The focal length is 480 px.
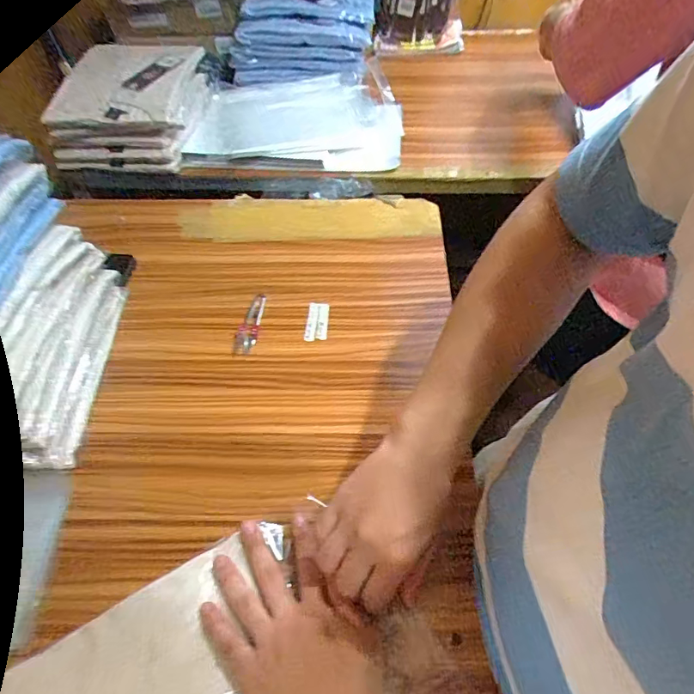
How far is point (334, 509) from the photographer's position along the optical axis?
396mm

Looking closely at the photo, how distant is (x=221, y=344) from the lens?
607 mm

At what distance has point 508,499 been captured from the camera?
15.01 inches

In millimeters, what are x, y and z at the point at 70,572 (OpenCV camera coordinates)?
(-257, 209, 447)

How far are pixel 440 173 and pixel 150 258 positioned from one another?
1.653ft

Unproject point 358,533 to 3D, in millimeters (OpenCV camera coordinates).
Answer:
(9, 146, 376)

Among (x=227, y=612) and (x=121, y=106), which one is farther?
(x=121, y=106)

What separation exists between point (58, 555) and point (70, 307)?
25.4cm

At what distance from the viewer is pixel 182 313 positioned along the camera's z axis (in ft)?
2.096

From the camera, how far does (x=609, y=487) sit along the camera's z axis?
0.259 m

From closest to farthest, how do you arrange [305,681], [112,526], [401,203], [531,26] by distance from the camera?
[305,681] → [112,526] → [401,203] → [531,26]

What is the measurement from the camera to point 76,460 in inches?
19.90

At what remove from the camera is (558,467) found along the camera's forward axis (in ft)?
1.026

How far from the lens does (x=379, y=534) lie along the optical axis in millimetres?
369

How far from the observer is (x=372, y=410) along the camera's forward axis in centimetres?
54.8

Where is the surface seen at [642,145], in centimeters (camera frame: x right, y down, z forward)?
(17.9, -12.2, 29.1)

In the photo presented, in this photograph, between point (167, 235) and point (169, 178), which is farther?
point (169, 178)

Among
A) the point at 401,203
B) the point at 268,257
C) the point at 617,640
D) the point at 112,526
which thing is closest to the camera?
the point at 617,640

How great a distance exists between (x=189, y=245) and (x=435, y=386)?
0.476 m

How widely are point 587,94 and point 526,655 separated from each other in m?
0.685

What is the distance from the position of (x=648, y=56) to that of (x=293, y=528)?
664 millimetres

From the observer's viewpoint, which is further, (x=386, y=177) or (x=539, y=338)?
(x=386, y=177)

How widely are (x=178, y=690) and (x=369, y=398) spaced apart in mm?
320
